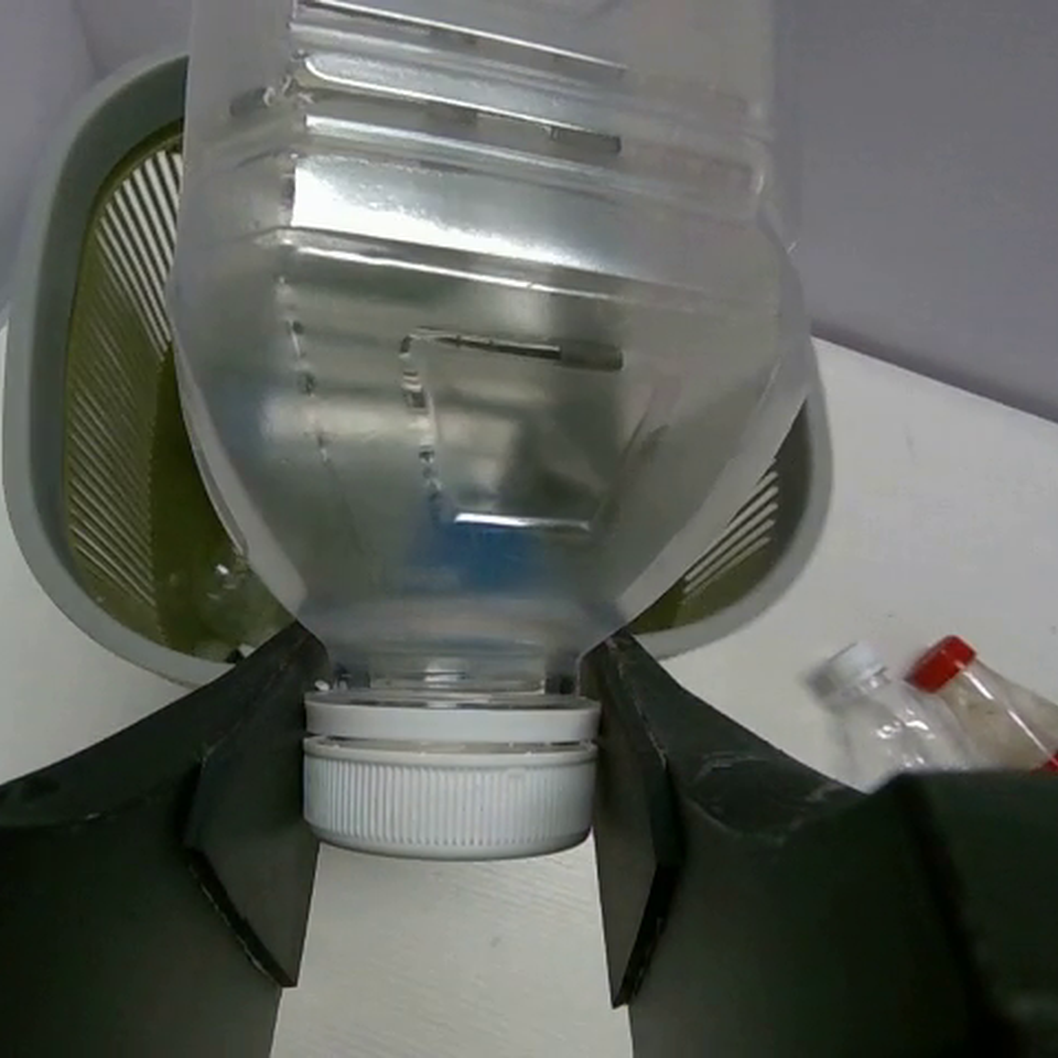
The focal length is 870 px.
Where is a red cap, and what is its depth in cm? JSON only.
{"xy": [942, 662], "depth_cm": 54.9}
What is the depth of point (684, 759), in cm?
8.4
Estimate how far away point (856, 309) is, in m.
0.648
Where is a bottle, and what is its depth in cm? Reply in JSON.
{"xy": [1010, 721], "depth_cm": 53.5}
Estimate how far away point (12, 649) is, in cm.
51.7
